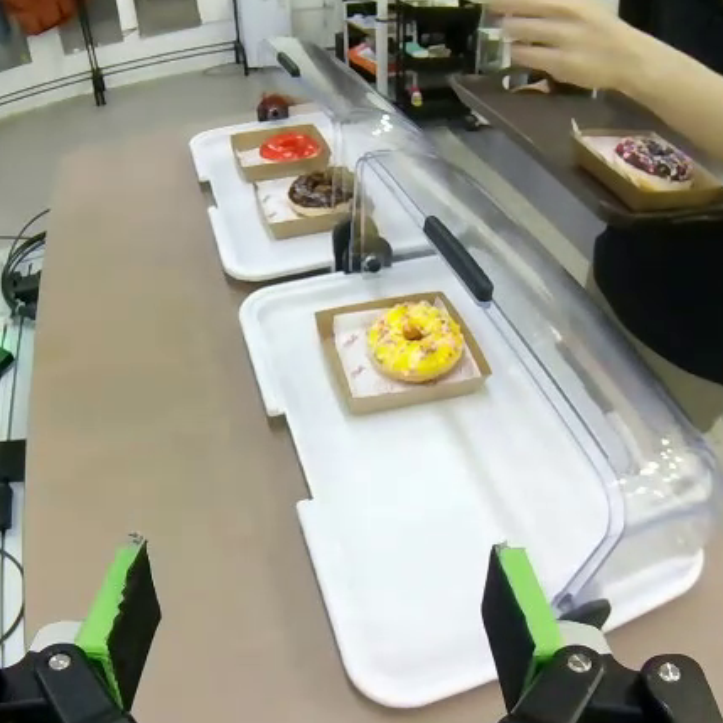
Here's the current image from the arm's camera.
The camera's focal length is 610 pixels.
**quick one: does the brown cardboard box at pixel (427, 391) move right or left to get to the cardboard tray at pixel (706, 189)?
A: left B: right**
B

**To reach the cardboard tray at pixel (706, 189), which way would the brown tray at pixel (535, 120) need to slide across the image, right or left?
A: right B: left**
A

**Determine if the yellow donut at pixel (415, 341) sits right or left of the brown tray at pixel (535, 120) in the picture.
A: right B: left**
B

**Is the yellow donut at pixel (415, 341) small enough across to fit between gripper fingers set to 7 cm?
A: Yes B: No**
B

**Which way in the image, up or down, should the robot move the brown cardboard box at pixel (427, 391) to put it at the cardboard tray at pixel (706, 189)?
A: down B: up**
B

